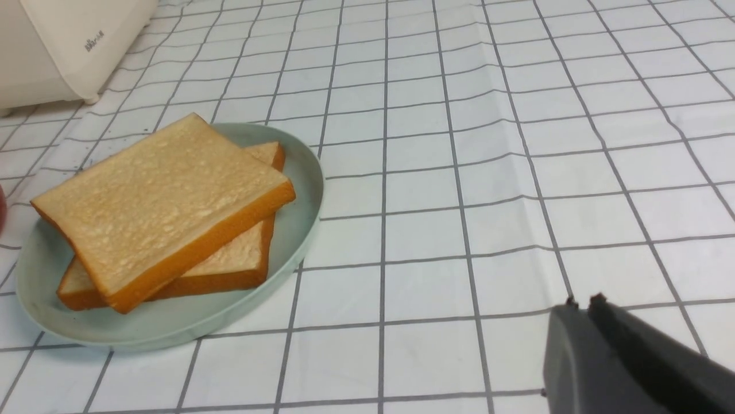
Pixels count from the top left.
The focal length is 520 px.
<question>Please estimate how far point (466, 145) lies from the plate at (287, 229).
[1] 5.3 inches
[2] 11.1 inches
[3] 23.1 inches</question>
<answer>[1]</answer>
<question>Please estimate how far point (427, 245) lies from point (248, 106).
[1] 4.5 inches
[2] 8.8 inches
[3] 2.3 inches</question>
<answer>[2]</answer>
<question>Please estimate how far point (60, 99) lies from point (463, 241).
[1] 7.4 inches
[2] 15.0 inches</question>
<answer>[2]</answer>
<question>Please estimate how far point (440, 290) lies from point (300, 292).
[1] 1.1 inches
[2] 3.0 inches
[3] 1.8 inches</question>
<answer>[2]</answer>
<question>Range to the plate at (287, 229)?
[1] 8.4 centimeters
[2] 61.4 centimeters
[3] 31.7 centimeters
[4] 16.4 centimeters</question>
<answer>[3]</answer>
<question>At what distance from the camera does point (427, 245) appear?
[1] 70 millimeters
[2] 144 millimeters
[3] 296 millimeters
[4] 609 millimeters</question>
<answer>[3]</answer>
